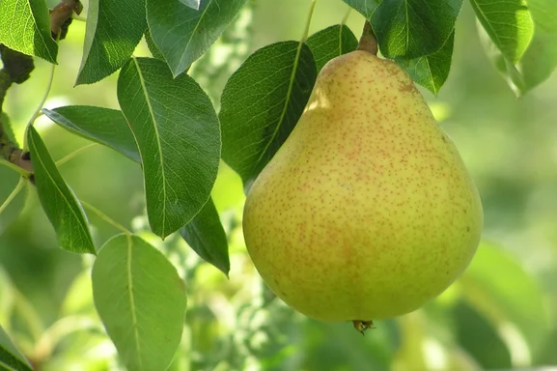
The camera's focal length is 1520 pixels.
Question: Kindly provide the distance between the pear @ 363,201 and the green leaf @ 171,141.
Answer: roughly 6.8 cm

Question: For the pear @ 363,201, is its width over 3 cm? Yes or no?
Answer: yes

